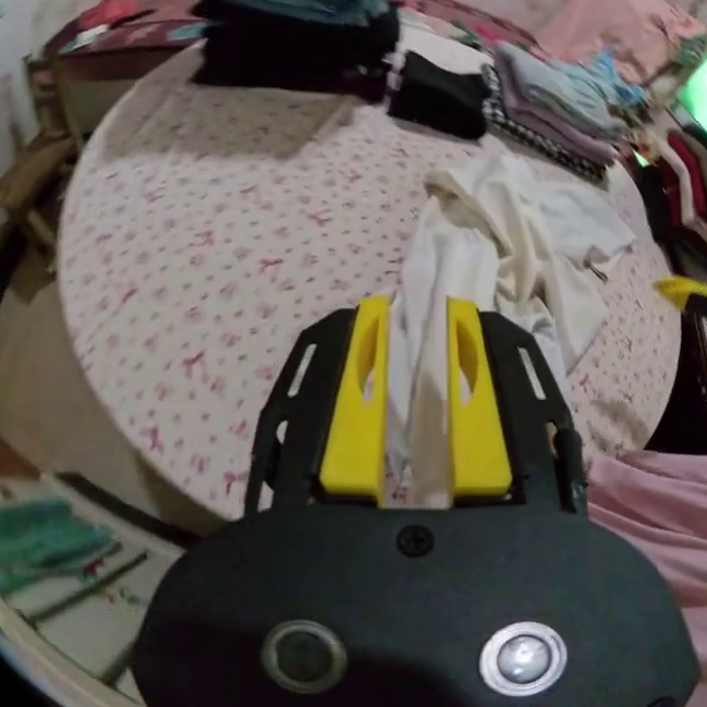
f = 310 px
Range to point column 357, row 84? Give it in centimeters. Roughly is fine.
42
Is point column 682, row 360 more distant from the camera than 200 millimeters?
Yes.
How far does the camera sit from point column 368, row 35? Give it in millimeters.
332
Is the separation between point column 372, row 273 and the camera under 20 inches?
Yes.
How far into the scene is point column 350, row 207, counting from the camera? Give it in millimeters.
366
